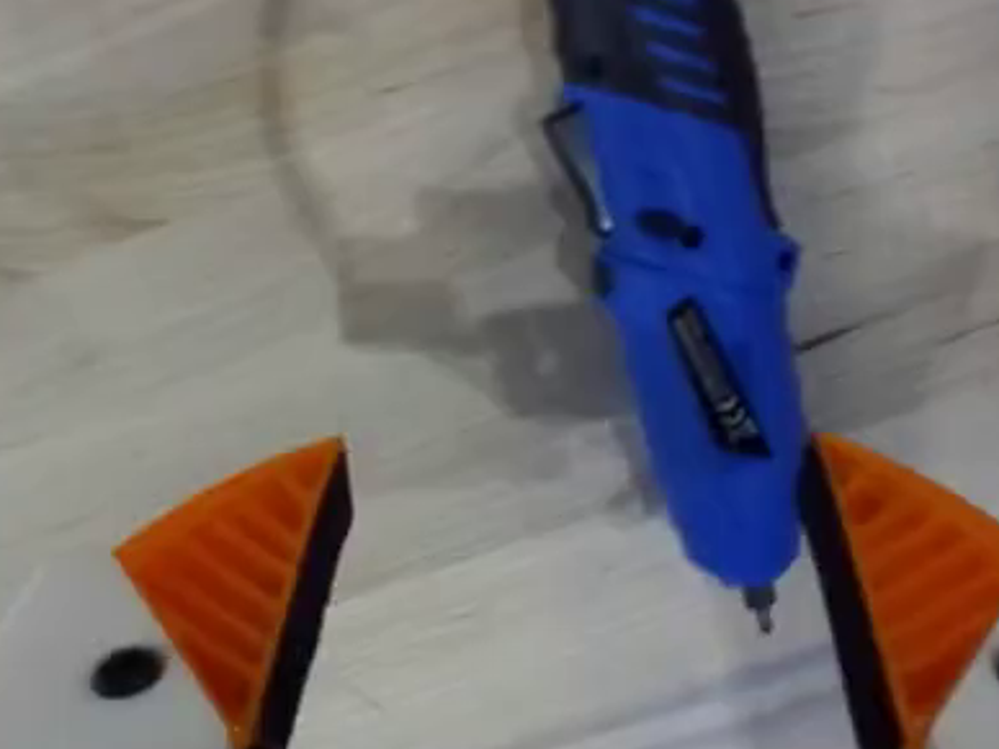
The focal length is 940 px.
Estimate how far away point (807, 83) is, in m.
0.267
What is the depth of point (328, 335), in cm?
29.1
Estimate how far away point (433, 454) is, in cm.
30.7
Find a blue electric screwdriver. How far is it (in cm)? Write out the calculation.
Location: (655, 132)
Edges: (612, 316), (793, 273)
Apparent size = √((793 − 612)² + (316 − 273)²) = 186 px
Actual size ≈ 5.0 cm
Depth = focal length × actual size / apparent size = 940 × 5.0 / 186 = 25.3 cm
